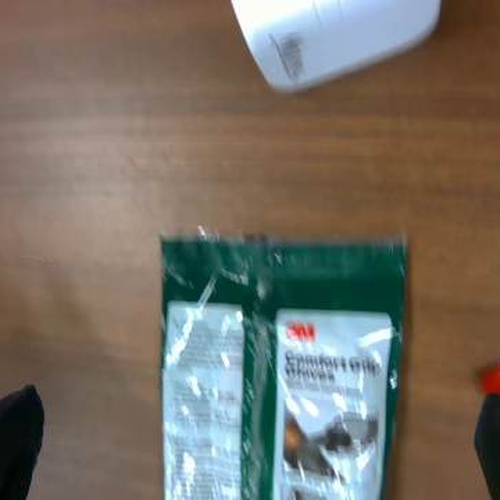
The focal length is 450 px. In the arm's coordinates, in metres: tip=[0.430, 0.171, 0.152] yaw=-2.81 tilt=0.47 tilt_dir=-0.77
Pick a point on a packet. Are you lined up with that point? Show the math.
Packet: at (284, 310)
Spot straight below the gripper: (322, 311)
Gap right in the picture: about -0.020 m
Gap up in the picture: about 0.000 m
Picture right, in the arm's axes = (cos(yaw), sin(yaw)) = (cos(-2.81), sin(-2.81)) = (-0.946, -0.326)
Picture up, in the arm's axes = (-sin(yaw), cos(yaw)) = (0.326, -0.946)
Move = gap right * picture right + gap up * picture up = -0.020 * (-0.946, -0.326) + 0.000 * (0.326, -0.946) = (0.019, 0.007) m
Goal = tip + move = (0.430, 0.171) + (0.019, 0.007) = (0.449, 0.178) m
Distance to move = sqrt(0.019^2 + 0.007^2) = 0.02025 m
Lined up (within 0.02 m)? 0.02025 >= 0.02, so no
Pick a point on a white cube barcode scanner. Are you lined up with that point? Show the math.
White cube barcode scanner: at (314, 39)
Spot straight below the gripper: (322, 311)
Gap right in the picture: about -0.002 m
Gap up in the picture: about 0.130 m
Picture right, in the arm's axes = (cos(yaw), sin(yaw)) = (cos(-2.81), sin(-2.81)) = (-0.946, -0.326)
Picture up, in the arm's axes = (-sin(yaw), cos(yaw)) = (0.326, -0.946)
Move = gap right * picture right + gap up * picture up = -0.002 * (-0.946, -0.326) + 0.130 * (0.326, -0.946) = (0.044, -0.122) m
Goal = tip + move = (0.430, 0.171) + (0.044, -0.122) = (0.474, 0.049) m
Distance to move = sqrt(0.044^2 + (-0.122)^2) = 0.130 m
Lined up (within 0.02 m)? 0.130 >= 0.02, so no
